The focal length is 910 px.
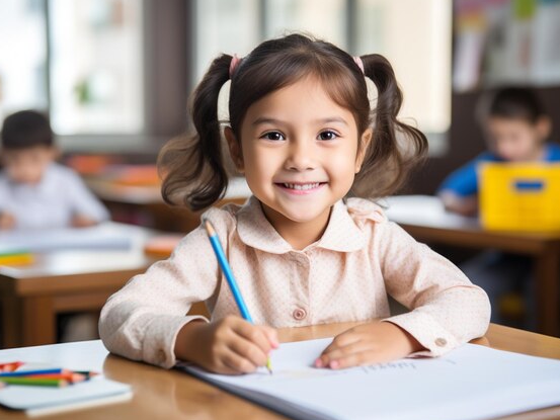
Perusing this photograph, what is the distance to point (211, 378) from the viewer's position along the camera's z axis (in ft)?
2.88

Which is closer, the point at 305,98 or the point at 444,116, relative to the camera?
the point at 305,98

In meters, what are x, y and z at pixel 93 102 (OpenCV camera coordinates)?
(-1.21, -0.70, 5.91)

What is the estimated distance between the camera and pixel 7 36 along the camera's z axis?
5.48m

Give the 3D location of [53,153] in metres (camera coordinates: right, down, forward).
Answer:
(-0.85, -0.21, 3.38)

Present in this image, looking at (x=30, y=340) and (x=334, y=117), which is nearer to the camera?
(x=334, y=117)

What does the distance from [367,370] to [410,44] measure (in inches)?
164

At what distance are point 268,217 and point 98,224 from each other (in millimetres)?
1994

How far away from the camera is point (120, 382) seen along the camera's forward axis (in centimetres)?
88

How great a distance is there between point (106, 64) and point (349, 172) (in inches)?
202

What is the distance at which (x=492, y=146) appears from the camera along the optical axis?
3379 millimetres

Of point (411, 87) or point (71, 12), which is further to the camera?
point (71, 12)

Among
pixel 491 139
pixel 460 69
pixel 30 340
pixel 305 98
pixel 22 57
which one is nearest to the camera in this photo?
pixel 305 98

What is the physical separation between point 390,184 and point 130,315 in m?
0.49

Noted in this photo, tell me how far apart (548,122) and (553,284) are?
1.10 metres

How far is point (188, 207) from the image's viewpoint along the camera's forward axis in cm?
133

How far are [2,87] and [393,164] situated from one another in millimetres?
4573

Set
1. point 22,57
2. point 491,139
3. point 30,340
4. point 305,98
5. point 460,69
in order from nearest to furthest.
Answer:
point 305,98, point 30,340, point 491,139, point 460,69, point 22,57

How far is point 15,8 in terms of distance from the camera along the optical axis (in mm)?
5496

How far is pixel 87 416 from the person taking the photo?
0.75 m

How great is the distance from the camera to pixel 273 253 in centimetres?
120

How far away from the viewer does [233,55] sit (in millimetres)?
1241

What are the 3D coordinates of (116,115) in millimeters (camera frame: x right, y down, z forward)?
(-1089, -629, 6067)
